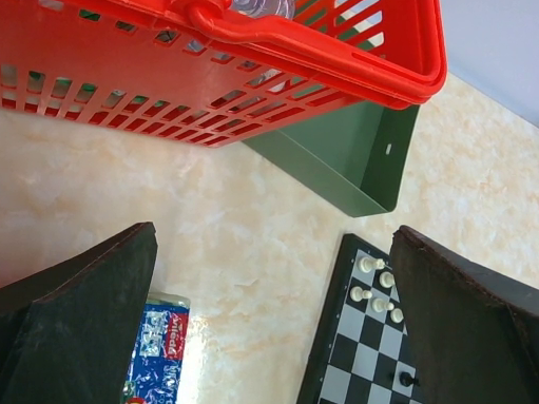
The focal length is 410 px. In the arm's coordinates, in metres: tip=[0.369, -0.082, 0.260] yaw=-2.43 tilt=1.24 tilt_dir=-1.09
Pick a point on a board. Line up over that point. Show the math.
Board: pixel (352, 393)
Going straight down, the gripper lands at: (117, 278)
Gap right in the picture ≈ 0.244 m
Gap up in the picture ≈ -0.109 m
Picture right, in the arm's axes = (cos(yaw), sin(yaw)) = (cos(-2.43), sin(-2.43)) = (-0.757, -0.653)
Picture up, in the arm's axes = (-sin(yaw), cos(yaw)) = (0.653, -0.757)
Move = gap right * picture right + gap up * picture up = 0.244 * (-0.757, -0.653) + (-0.109) * (0.653, -0.757) = (-0.256, -0.077) m
Target = tip + move = (0.369, -0.082) + (-0.256, -0.077) = (0.113, -0.159) m
Length of the move = sqrt((-0.256)^2 + (-0.077)^2) = 0.267 m
Lined up before the move (within 0.02 m)? 0.267 >= 0.02, so no
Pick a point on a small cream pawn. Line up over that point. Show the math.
Small cream pawn: pixel (358, 293)
Going straight down, the gripper lands at: (117, 278)
Gap right in the picture ≈ 0.252 m
Gap up in the picture ≈ -0.008 m
Picture right, in the arm's axes = (cos(yaw), sin(yaw)) = (cos(-2.43), sin(-2.43)) = (-0.757, -0.653)
Picture up, in the arm's axes = (-sin(yaw), cos(yaw)) = (0.653, -0.757)
Move = gap right * picture right + gap up * picture up = 0.252 * (-0.757, -0.653) + (-0.008) * (0.653, -0.757) = (-0.196, -0.159) m
Target = tip + move = (0.369, -0.082) + (-0.196, -0.159) = (0.173, -0.241) m
Length of the move = sqrt((-0.196)^2 + (-0.159)^2) = 0.252 m
Lined up before the move (within 0.02 m)? 0.252 >= 0.02, so no
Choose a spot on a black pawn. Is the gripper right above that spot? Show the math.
Black pawn: pixel (406, 380)
Going straight down, the gripper lands at: (117, 278)
Gap right in the picture ≈ 0.320 m
Gap up in the picture ≈ -0.102 m
Picture right, in the arm's axes = (cos(yaw), sin(yaw)) = (cos(-2.43), sin(-2.43)) = (-0.757, -0.653)
Picture up, in the arm's axes = (-sin(yaw), cos(yaw)) = (0.653, -0.757)
Move = gap right * picture right + gap up * picture up = 0.320 * (-0.757, -0.653) + (-0.102) * (0.653, -0.757) = (-0.309, -0.132) m
Target = tip + move = (0.369, -0.082) + (-0.309, -0.132) = (0.060, -0.214) m
Length of the move = sqrt((-0.309)^2 + (-0.132)^2) = 0.336 m
Lined up (within 0.02 m)? 0.336 >= 0.02, so no
